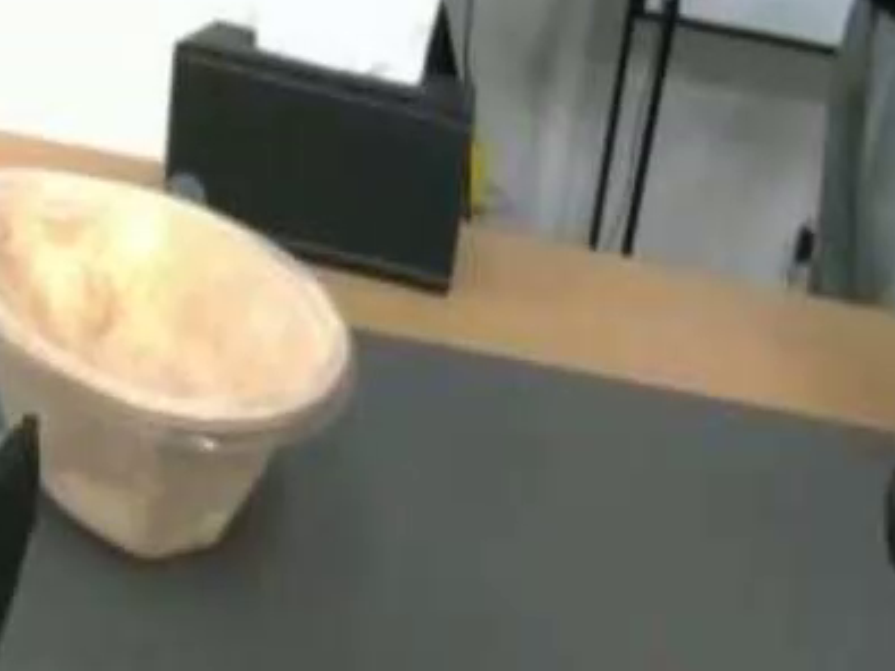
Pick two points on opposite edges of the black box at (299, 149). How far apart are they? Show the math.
Actual span ≈ 19.8 cm
Opposite edges: (170, 118), (467, 191)
Span in the image = sqrt((467 - 170)^2 + (191 - 118)^2) = 306 px
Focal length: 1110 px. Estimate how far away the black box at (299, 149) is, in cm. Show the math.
Depth = focal length * actual span / span in the image = 1110 * 19.8 / 306 = 71.8 cm
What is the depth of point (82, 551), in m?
0.41
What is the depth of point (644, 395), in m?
0.66
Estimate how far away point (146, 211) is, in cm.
51.7
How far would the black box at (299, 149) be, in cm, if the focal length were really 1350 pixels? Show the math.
Depth = focal length * actual span / span in the image = 1350 * 19.8 / 306 = 87.4 cm
